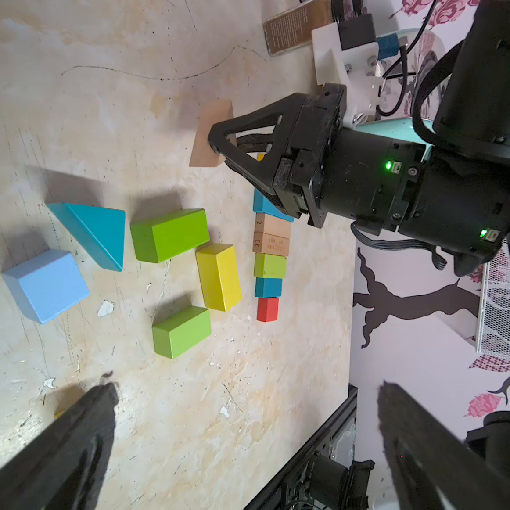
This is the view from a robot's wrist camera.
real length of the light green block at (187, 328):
5.5 cm
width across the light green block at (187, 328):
3.1 cm
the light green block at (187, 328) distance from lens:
26.6 cm
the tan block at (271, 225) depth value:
39.8 cm
